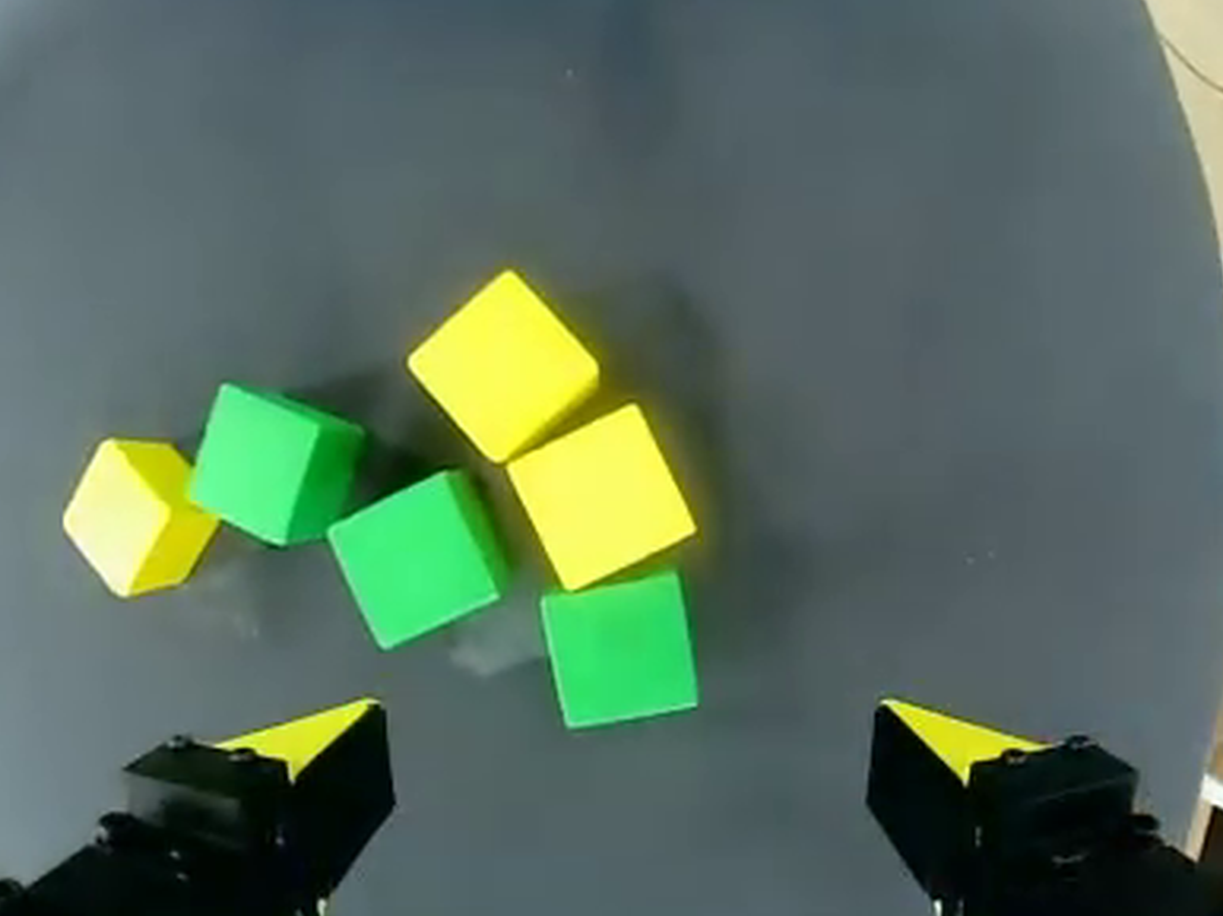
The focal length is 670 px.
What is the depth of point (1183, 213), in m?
0.167
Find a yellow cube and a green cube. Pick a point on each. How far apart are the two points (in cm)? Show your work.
Yellow cube: pixel (502, 366), depth ≈ 13.1 cm
Green cube: pixel (622, 660), depth ≈ 13.2 cm
Difference in the image plane ≈ 6.4 cm
Depth difference = 13.2 − 13.1 = 0.1 cm
Total distance = √(difference in the image plane² + depth difference²) = √(6.4² + 0.1²) = 6.4 cm
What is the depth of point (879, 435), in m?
0.163
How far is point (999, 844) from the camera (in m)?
0.061
